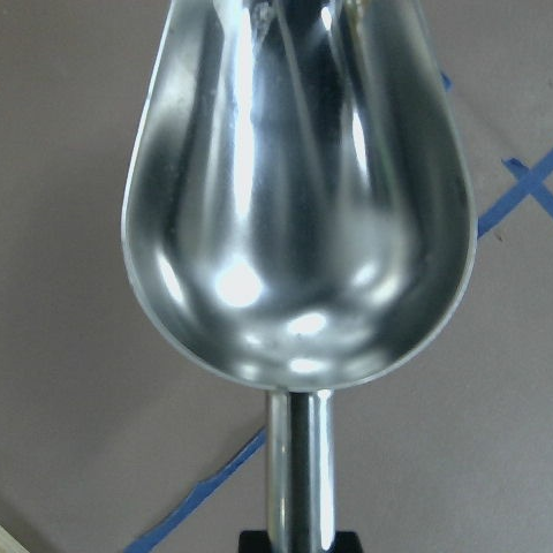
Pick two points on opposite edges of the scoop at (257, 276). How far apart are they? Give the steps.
Physical span ≈ 8.7 cm
Edge pixels: (129, 276), (467, 276)
Span in the image = 467 − 129 = 338 px
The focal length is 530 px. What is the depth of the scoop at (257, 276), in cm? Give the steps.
Depth = focal length × physical span / span in the image = 530 × 8.7 / 338 = 13.6 cm
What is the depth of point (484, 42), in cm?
32.0
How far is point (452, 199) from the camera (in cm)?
14.4
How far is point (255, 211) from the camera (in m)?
0.136
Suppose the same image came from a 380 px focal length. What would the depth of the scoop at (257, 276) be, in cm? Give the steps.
Depth = focal length × physical span / span in the image = 380 × 8.7 / 338 = 9.8 cm
